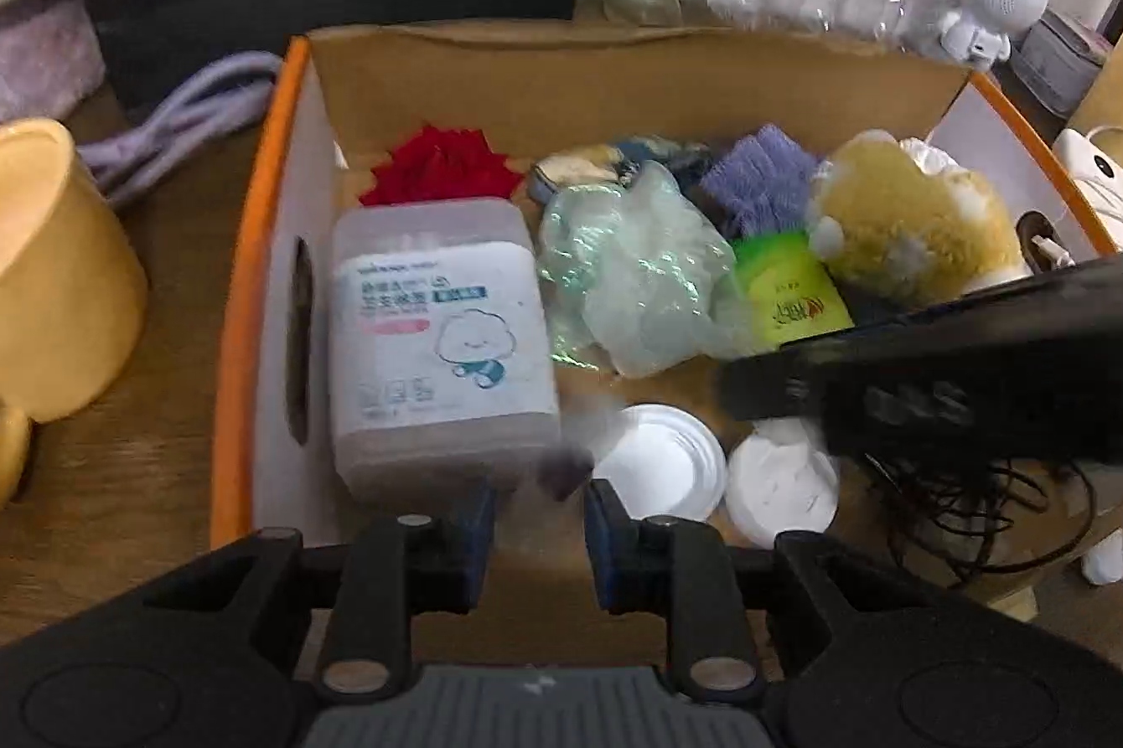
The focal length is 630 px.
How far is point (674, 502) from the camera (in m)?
0.18
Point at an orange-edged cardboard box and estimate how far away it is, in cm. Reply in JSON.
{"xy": [242, 298], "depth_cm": 14.0}
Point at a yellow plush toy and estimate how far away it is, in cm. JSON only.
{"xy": [914, 214], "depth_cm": 19.3}
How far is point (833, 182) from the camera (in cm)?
20.3
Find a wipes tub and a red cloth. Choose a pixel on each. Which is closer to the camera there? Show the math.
Wipes tub: at (440, 348), depth ≈ 16.8 cm
Red cloth: at (440, 167), depth ≈ 21.8 cm
Compare the depths: 16.8 < 21.8
Answer: wipes tub
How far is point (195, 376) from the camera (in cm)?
20.5
